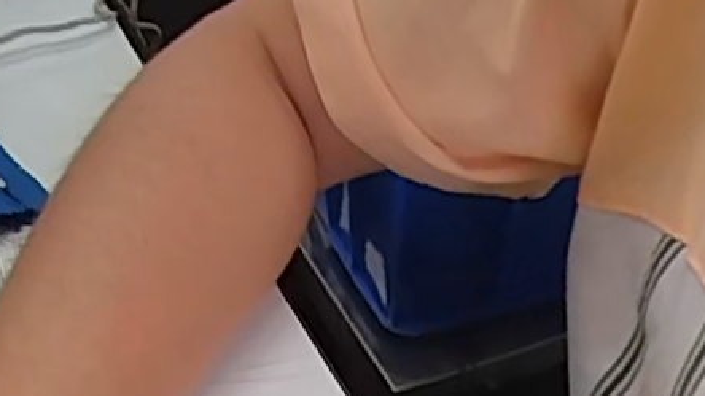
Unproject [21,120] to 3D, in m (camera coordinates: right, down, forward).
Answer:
(-0.132, -0.031, 0.379)

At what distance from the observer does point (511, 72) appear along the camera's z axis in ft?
0.89

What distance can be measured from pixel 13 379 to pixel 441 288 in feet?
1.46

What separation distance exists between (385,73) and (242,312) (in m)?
0.08

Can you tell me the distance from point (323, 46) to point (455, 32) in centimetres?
3.9

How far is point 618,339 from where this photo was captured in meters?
0.31

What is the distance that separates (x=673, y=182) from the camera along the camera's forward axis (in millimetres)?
276

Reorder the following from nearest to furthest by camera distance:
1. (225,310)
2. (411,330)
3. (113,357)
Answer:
(113,357) < (225,310) < (411,330)

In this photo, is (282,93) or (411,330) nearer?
(282,93)

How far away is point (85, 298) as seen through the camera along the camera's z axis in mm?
237

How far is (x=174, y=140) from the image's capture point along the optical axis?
10.71 inches

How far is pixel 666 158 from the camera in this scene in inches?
10.79

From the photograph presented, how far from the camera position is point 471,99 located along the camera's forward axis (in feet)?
0.92

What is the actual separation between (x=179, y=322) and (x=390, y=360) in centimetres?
37.2

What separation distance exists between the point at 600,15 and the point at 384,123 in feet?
0.23

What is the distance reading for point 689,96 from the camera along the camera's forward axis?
262 millimetres

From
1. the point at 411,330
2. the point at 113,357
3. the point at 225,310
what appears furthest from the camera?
the point at 411,330

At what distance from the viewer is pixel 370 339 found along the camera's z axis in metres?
0.62

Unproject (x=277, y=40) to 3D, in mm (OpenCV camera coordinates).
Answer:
(-23, -49, 298)

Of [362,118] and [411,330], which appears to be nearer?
[362,118]

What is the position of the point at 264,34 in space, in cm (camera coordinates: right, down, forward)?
(-2.8, -5.2, 30.4)

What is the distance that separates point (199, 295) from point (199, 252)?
0.47 inches

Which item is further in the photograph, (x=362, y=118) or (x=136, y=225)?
(x=362, y=118)
